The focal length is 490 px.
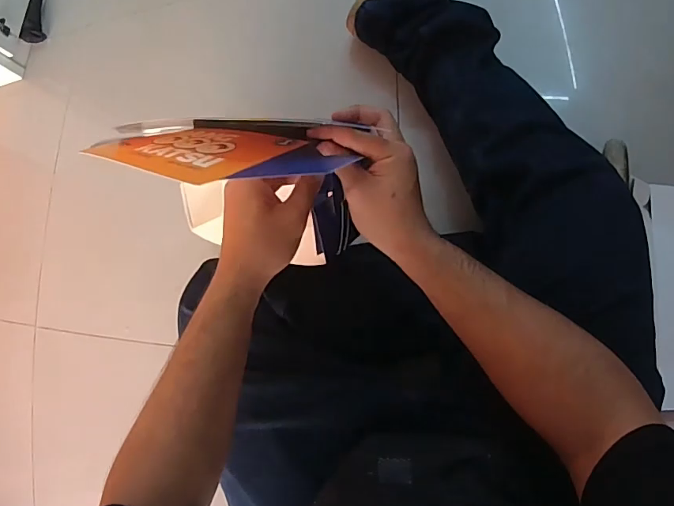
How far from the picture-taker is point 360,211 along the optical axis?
1.338 ft

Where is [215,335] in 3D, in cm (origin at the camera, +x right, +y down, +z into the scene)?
(-9.2, 6.4, 36.0)

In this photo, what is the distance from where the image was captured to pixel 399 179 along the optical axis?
397 mm

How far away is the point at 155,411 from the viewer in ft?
1.132

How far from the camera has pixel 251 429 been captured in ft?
1.473

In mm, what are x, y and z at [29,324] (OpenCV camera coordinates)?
(-529, 127, 714)

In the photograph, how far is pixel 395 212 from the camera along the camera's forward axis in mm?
396

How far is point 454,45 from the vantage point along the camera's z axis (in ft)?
1.741

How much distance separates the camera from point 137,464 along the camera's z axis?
12.74 inches

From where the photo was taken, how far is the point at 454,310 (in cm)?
38.1

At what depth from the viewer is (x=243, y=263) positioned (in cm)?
37.3

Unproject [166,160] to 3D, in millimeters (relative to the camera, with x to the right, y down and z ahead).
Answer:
(-132, -72, 355)
